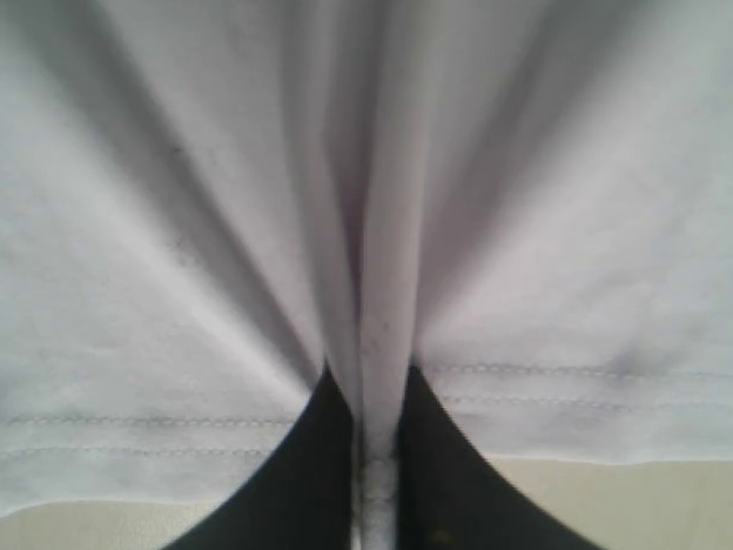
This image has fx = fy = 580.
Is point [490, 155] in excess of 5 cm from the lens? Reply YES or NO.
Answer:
YES.
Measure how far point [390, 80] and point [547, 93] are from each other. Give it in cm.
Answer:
2.9 cm.
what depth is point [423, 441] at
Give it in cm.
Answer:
8.8 cm.
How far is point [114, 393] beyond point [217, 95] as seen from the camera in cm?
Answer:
2.8 cm.
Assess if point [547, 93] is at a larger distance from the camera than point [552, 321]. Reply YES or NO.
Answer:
NO.
